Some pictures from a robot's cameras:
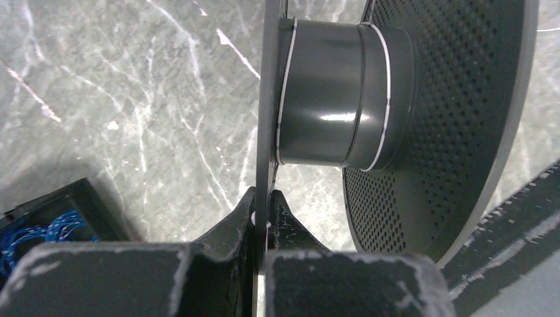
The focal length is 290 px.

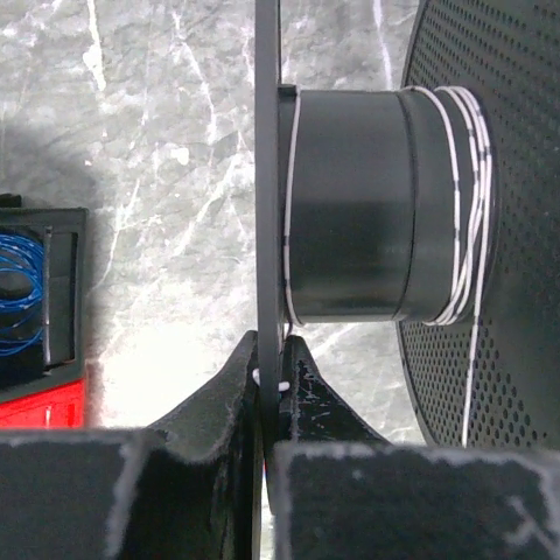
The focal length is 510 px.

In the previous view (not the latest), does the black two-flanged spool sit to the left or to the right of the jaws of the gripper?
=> right
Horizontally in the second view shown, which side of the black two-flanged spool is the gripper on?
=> left
